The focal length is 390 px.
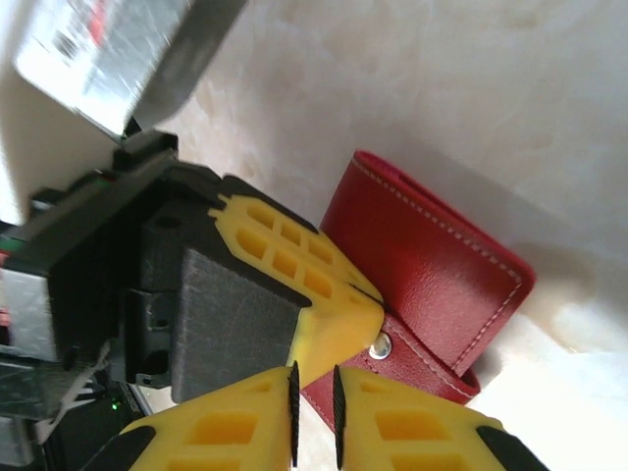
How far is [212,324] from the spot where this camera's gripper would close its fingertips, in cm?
3.3

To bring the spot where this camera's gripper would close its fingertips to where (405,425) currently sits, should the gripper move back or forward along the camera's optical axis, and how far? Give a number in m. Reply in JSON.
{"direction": "back", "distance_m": 0.023}

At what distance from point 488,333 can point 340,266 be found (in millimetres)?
50

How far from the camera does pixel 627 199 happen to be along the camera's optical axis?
0.099 meters

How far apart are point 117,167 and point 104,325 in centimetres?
5.4

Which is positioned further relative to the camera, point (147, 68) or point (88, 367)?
point (88, 367)

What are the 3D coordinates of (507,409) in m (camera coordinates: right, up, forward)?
(0.064, -0.056, 0.126)

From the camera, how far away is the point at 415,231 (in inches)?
4.97

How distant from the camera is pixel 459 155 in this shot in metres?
0.130

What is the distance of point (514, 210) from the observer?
0.391 ft

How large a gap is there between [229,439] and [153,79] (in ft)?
0.230

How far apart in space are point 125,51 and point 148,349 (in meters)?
0.088

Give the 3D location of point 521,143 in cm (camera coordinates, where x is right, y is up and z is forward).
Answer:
(6.3, 2.9, 11.6)

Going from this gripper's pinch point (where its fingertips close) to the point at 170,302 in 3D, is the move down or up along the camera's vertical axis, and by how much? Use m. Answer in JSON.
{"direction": "up", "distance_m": 0.017}

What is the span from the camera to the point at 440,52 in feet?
0.431

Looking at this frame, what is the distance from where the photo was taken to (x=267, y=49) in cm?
19.5

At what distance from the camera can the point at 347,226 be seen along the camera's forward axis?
14.5 cm

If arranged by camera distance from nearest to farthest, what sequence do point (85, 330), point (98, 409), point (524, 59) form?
point (85, 330)
point (524, 59)
point (98, 409)

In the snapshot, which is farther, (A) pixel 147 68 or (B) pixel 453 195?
(B) pixel 453 195

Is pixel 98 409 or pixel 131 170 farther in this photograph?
pixel 98 409

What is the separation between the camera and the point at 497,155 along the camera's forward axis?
121mm

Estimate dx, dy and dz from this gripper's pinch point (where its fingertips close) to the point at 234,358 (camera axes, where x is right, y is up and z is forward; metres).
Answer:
(-0.023, 0.001, 0.017)

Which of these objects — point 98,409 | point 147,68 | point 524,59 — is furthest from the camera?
point 98,409

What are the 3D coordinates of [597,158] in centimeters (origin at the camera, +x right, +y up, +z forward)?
(7.6, 2.2, 10.3)

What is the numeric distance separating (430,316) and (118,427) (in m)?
0.376

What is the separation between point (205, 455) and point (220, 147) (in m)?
0.202

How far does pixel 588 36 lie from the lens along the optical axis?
0.102 meters
